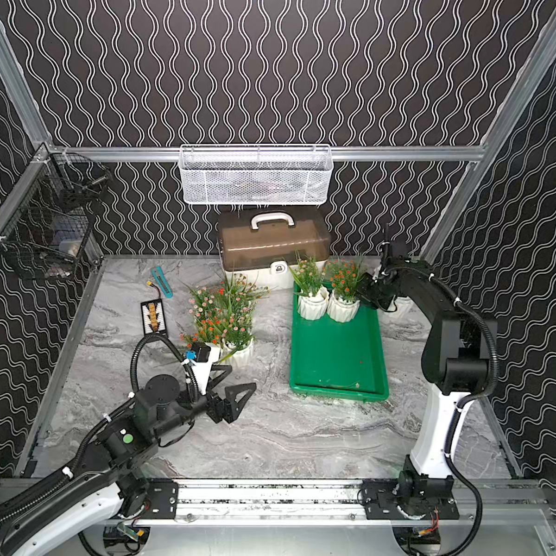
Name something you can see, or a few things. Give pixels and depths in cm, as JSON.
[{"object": "brown lidded storage box", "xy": [262, 243], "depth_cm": 96.8}, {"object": "teal handled tool", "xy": [167, 288], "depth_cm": 112.8}]
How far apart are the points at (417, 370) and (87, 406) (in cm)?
89.5
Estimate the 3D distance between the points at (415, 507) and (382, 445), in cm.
15.7
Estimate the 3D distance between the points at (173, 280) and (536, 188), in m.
0.999
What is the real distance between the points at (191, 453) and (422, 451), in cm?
50.3
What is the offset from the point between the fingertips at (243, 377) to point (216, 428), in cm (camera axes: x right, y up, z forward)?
-6.7, -16.0, 13.7
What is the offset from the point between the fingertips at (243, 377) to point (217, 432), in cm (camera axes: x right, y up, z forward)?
-6.4, -16.7, 13.2
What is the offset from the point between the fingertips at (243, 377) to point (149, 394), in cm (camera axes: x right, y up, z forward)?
-15.0, 1.3, -16.7
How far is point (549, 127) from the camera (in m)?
0.765
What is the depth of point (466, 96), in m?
0.855
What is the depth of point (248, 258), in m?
1.075
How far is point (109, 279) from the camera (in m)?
1.167
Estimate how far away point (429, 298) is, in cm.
64.9
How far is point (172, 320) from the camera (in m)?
1.058
